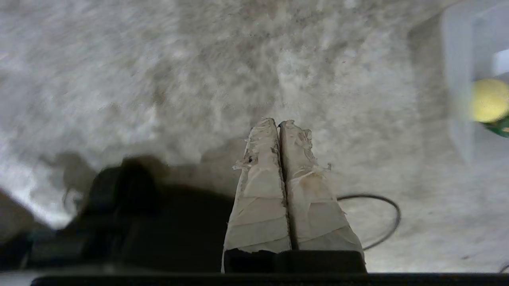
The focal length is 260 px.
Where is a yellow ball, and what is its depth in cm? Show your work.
Location: (490, 92)
Edges: (490, 79), (490, 122)
Size in pixels = 122 - 79 = 43 px
Physical size: about 6.5 cm
Distance from the camera = focal length * physical size / size in pixels = 260 * 6.5 / 43 = 39.3 cm
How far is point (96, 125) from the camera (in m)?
0.495
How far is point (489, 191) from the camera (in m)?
0.549
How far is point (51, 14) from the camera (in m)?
0.380
